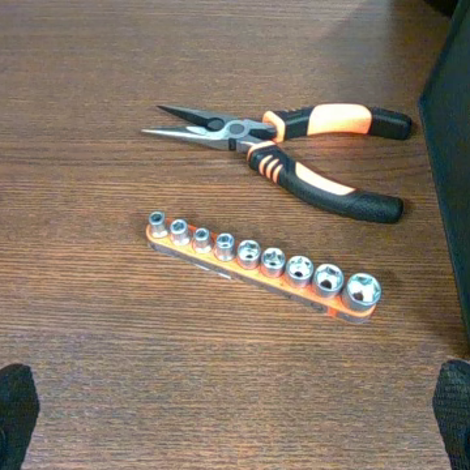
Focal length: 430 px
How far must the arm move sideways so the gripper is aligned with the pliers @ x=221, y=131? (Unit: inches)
Left by 0.4 in.
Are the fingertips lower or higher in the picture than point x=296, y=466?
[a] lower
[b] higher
b
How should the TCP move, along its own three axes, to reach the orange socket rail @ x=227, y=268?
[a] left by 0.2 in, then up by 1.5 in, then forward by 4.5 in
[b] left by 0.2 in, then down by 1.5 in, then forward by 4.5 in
b
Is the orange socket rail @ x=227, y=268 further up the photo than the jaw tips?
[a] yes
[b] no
a
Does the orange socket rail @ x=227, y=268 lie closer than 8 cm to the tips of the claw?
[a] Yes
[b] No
b
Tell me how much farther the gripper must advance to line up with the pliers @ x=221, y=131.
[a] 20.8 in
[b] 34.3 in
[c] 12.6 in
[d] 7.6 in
d
